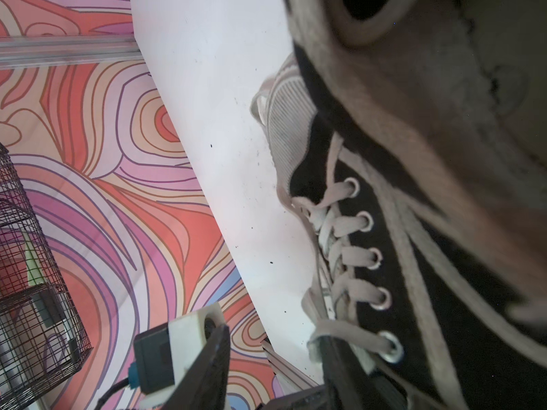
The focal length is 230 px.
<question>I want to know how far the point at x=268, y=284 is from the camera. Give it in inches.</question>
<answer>14.7</answer>
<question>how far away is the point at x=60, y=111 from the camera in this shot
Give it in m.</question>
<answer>0.481</answer>
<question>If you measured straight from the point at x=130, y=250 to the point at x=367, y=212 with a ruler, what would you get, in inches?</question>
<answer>20.4</answer>
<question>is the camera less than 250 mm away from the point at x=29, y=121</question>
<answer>no</answer>
